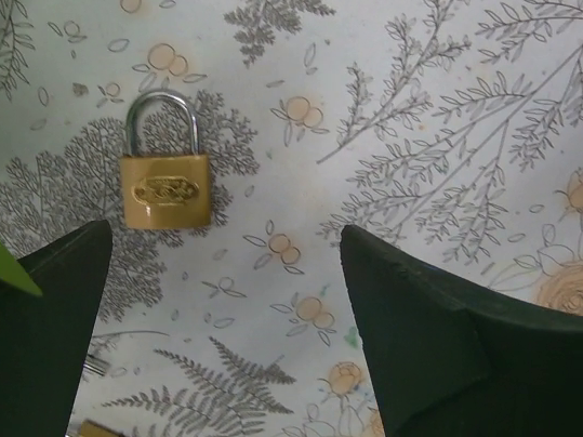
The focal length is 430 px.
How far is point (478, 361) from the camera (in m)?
0.067
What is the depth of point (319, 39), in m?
0.171
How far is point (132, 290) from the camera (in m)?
0.199
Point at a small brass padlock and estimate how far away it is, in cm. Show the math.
Location: (166, 188)
Endpoints: (161, 89), (167, 228)
Apparent size = sqrt((167 - 161)**2 + (228 - 89)**2) = 139 px
True size ~ 5.8 cm
Distance from the camera = focal length * true size / apparent size = 430 * 5.8 / 139 = 17.9 cm
